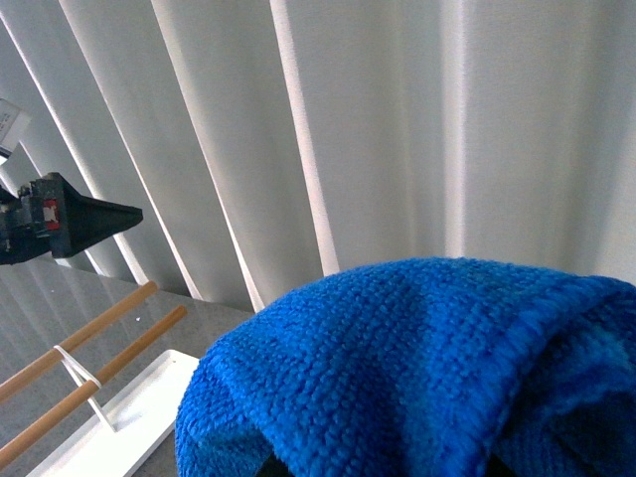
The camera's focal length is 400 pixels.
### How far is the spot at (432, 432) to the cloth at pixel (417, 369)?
Straight line: 1.1 centimetres.

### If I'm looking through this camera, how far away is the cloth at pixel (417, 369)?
Around 7.0 centimetres.

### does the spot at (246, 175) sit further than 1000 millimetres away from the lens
no

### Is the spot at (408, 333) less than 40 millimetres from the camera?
no

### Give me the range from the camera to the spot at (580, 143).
Looks like 32.9 centimetres.

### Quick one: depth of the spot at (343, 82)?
About 37.8 centimetres.

